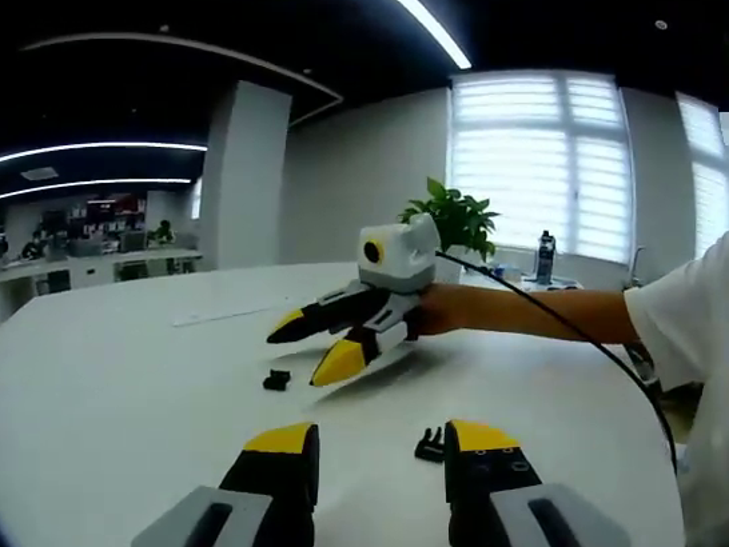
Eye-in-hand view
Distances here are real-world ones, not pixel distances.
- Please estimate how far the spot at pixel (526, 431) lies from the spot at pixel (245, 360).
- 27.2 cm
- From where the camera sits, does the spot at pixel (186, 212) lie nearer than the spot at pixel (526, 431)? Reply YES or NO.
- NO
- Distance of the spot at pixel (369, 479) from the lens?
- 12.9 cm
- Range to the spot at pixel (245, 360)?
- 27.0 cm
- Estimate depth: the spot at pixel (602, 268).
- 168.7 cm
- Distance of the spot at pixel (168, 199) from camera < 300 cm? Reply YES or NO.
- NO
